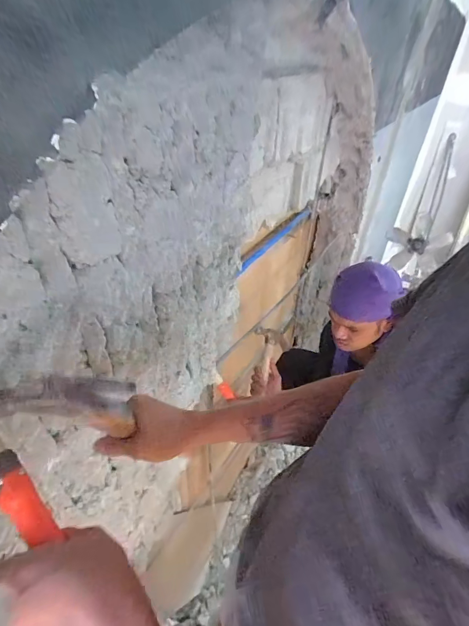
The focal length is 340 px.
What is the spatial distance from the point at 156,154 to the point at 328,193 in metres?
1.162

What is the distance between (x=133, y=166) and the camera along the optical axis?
1.281ft

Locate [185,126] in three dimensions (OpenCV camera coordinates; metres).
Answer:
(-0.061, -0.231, 0.421)

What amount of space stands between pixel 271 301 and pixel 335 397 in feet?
3.478

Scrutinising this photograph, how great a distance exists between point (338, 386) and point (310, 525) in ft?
0.580

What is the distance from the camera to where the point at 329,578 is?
224 millimetres

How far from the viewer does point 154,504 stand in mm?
773

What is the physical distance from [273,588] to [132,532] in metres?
0.568

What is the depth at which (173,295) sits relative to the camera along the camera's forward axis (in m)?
0.544

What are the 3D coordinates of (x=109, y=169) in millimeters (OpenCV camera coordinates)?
(-134, -154, 364)

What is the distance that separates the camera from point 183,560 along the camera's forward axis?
1686mm

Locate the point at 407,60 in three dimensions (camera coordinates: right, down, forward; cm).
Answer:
(55.4, -80.6, 108.5)

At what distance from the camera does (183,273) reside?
540 millimetres

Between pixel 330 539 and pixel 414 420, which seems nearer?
pixel 414 420

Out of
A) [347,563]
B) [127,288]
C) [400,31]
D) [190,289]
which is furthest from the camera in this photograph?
[400,31]

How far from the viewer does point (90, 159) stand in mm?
337

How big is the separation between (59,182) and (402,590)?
390 mm

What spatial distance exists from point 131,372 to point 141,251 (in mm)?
194

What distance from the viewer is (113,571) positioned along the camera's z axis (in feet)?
0.838

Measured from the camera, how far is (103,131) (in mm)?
334

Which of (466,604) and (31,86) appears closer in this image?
(466,604)

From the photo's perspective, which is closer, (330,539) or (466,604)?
(466,604)

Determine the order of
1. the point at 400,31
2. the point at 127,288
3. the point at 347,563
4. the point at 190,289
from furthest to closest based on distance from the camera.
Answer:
the point at 400,31 → the point at 190,289 → the point at 127,288 → the point at 347,563
